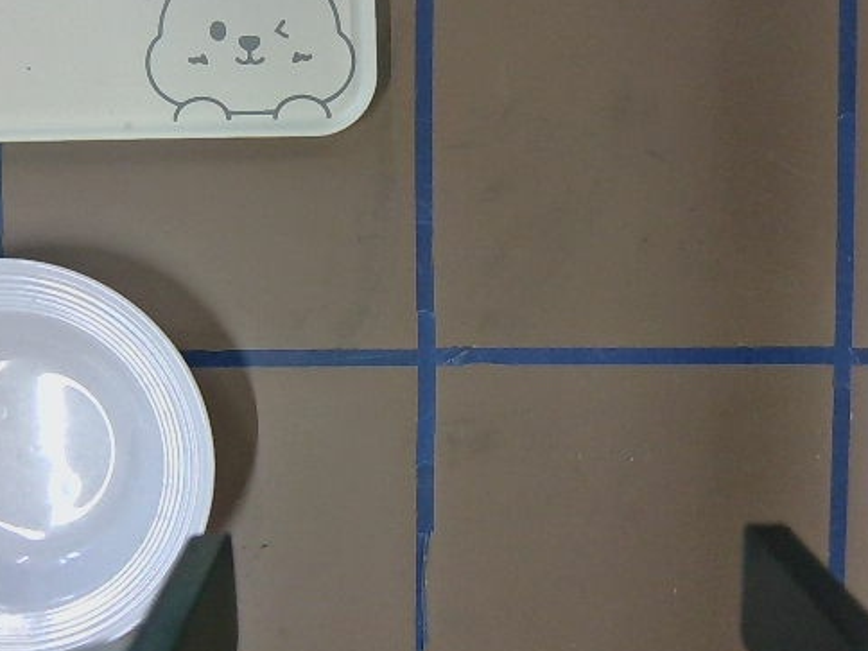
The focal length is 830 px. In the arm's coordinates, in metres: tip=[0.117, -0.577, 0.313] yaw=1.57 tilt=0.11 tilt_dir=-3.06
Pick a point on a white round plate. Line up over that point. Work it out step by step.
White round plate: at (29, 463)
Going straight down, the gripper lands at: (450, 356)
Error right in the image ≈ -0.241 m
Error up in the image ≈ -0.057 m
Image right, in the arm's axes = (cos(yaw), sin(yaw)) = (cos(1.57), sin(1.57)) = (0.001, 1.000)
Image up, in the arm's axes = (-sin(yaw), cos(yaw)) = (-1.000, 0.001)
Move = error right × image right + error up × image up = -0.241 × (0.001, 1.000) + (-0.057) × (-1.000, 0.001) = (0.057, -0.241) m
Target = tip + move = (0.117, -0.577) + (0.057, -0.241) = (0.174, -0.818) m
Distance to move = √(0.057² + (-0.241)²) = 0.248 m
Lined up already (within 0.02 m)? 0.248 ≥ 0.02, so no
